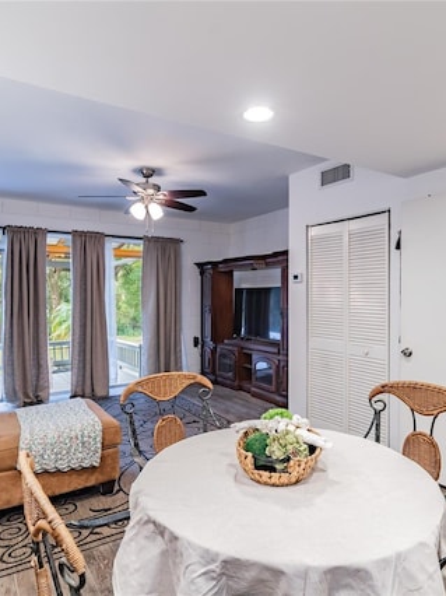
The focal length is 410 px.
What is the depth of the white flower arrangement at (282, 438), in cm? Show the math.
Edges: (248, 443), (330, 443)
Physical size ≈ 28.5 cm
Size in the image = 330 - 248 = 82 px
Distance from the camera = focal length · physical size / size in the image = 410 · 28.5 / 82 = 142.5 cm
